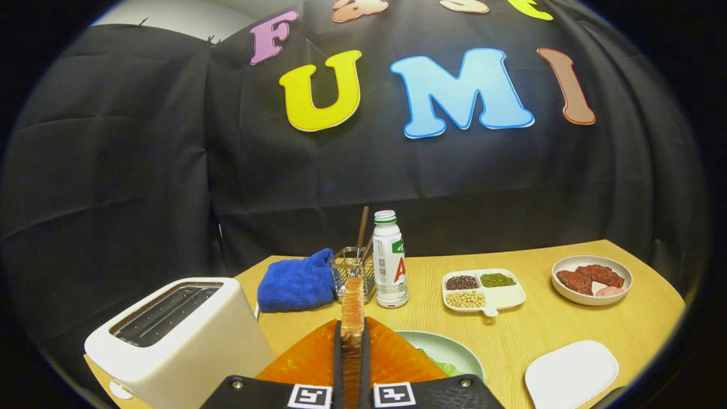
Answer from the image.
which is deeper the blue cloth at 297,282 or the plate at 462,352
blue cloth

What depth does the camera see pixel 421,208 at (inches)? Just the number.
25.1

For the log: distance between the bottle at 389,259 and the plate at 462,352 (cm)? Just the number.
21.9

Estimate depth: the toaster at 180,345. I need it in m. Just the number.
0.108

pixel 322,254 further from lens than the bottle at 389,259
Yes

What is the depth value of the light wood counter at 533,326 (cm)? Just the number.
26.9

